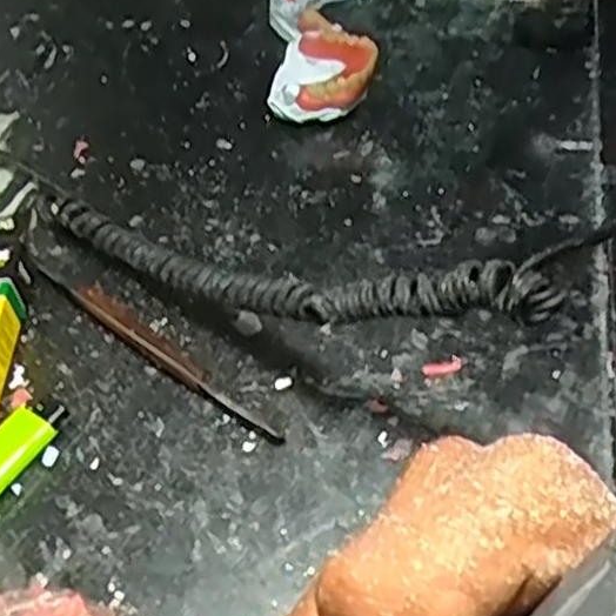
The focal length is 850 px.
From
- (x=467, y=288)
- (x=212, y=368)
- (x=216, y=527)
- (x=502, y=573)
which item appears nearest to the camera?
(x=502, y=573)

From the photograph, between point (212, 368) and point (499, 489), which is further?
point (212, 368)

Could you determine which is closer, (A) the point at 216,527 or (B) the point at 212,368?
(A) the point at 216,527

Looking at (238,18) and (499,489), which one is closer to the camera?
(499,489)

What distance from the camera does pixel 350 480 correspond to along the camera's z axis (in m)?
0.346

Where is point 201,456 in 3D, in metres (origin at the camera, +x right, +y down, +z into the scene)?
(-0.045, 0.063, 0.358)

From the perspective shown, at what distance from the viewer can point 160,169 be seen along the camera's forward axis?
0.474 meters

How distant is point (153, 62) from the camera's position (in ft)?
1.778

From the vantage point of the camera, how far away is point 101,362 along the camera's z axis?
1.288 ft

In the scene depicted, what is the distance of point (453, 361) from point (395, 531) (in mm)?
240

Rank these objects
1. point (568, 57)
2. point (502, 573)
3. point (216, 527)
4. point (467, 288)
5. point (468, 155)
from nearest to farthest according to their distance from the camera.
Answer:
point (502, 573), point (467, 288), point (216, 527), point (468, 155), point (568, 57)

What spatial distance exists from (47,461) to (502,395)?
0.197 m

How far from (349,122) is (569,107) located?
123mm

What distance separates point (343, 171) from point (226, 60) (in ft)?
0.435

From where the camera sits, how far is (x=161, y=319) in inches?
15.97

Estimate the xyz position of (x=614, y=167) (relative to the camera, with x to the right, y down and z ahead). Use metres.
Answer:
(0.160, -0.074, 0.447)

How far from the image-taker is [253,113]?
0.497m

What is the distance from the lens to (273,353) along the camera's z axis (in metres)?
0.388

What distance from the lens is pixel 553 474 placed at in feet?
0.514

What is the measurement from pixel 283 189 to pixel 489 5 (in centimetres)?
20.8

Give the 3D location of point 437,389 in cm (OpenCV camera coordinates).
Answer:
(5.6, 3.6, 36.9)

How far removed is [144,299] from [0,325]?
2.66 inches

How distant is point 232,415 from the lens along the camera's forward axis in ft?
1.203
